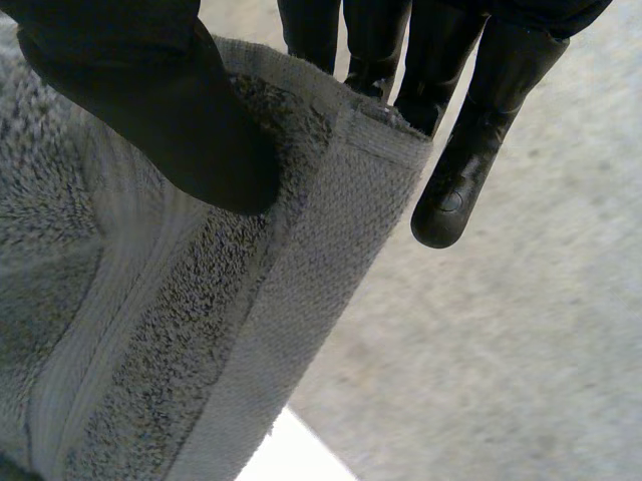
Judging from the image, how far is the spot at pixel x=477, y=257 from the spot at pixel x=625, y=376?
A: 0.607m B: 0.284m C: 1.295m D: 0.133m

B

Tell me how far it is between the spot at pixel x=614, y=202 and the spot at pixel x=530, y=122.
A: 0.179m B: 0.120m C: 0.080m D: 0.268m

A

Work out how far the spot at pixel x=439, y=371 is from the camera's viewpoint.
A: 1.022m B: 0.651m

B

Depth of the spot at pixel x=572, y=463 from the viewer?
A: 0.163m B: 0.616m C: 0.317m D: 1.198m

B

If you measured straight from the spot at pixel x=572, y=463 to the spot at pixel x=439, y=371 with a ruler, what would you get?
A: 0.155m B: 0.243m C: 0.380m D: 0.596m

B

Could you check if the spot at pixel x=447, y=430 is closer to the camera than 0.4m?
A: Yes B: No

B

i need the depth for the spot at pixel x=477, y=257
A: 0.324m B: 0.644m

B

